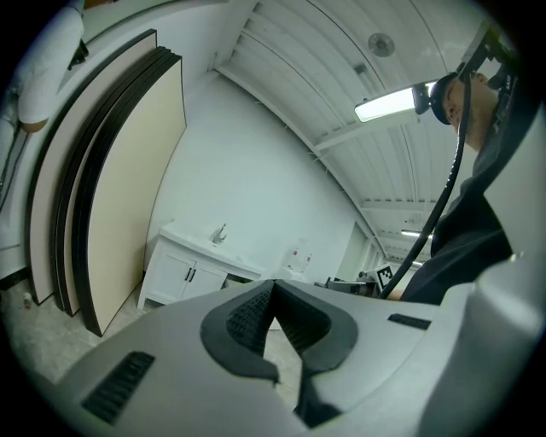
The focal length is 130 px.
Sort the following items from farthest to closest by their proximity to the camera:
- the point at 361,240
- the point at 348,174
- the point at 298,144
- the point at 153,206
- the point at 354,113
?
the point at 361,240 → the point at 348,174 → the point at 298,144 → the point at 354,113 → the point at 153,206

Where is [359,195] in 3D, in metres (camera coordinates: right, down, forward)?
(2.082, -0.550, 2.759)

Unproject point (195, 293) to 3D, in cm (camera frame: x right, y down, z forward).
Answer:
(-68.3, 65.9, 94.4)

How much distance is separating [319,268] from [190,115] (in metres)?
3.26

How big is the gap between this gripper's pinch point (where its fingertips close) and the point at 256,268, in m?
1.21

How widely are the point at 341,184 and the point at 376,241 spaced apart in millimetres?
3408

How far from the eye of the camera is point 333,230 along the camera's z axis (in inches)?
102.62

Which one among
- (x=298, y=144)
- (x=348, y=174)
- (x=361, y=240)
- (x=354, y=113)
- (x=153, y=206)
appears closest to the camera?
(x=153, y=206)

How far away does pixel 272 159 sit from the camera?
1.78m

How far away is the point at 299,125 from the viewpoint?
1.72 meters

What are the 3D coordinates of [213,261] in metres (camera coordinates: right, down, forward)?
(-0.511, 0.369, 1.018)

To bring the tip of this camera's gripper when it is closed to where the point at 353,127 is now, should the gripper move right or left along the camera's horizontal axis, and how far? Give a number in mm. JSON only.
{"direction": "right", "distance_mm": 1041}

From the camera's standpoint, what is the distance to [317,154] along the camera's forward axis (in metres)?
2.01

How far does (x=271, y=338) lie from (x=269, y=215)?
5.382ft

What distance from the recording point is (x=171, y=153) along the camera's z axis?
3.555 ft

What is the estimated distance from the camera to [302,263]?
1645 mm

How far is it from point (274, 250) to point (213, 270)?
1016 millimetres

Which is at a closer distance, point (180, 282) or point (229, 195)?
point (180, 282)

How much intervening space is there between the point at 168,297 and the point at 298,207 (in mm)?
1991

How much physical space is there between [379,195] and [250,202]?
275.4 centimetres

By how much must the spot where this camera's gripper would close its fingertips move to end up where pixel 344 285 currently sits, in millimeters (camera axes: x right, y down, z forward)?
(180, 124, 185)

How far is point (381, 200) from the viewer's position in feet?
7.98

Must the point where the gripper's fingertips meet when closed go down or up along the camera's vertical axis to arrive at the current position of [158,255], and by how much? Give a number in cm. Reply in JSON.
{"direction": "down", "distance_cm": 23.3}

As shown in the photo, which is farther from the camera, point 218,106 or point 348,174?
point 348,174

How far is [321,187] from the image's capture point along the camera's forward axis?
7.634ft

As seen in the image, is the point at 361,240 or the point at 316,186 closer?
the point at 316,186

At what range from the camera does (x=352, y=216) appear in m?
3.02
